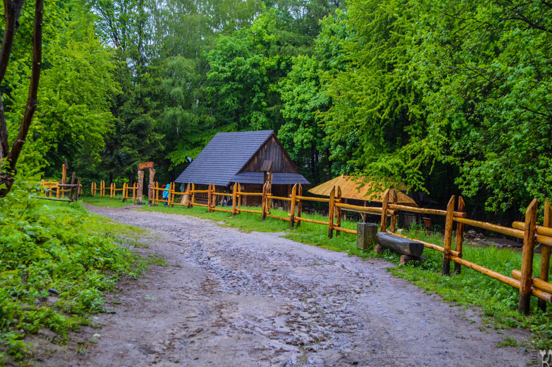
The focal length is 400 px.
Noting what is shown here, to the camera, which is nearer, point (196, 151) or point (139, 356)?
point (139, 356)

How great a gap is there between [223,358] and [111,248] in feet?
13.0

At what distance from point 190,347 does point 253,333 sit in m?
0.76

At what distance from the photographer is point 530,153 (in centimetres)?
824

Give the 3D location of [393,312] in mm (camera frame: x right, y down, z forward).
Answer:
(1610, 1767, 5555)

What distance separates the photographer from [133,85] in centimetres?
3347

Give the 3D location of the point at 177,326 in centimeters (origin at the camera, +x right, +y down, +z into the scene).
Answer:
(-114, 164, 468)

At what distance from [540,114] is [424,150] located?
9.35 m

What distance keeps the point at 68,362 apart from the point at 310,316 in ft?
9.48

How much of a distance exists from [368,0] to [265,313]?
59.6 ft

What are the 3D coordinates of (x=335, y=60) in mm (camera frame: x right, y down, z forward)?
(3750, -7744, 25097)

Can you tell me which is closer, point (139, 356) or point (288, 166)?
point (139, 356)

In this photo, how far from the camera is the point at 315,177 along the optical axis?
35.2 metres

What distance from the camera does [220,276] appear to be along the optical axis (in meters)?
7.38

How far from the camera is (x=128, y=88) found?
33040 mm

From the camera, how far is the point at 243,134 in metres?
28.4

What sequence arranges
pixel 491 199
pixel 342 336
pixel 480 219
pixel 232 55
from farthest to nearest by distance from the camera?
pixel 232 55, pixel 480 219, pixel 491 199, pixel 342 336

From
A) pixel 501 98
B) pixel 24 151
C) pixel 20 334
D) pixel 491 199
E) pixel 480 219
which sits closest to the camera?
pixel 20 334

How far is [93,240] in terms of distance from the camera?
668 centimetres

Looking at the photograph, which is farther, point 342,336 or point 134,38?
point 134,38

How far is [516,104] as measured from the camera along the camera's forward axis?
7778mm

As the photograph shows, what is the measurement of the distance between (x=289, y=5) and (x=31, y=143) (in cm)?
2642

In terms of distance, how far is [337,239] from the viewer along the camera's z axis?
1147 cm
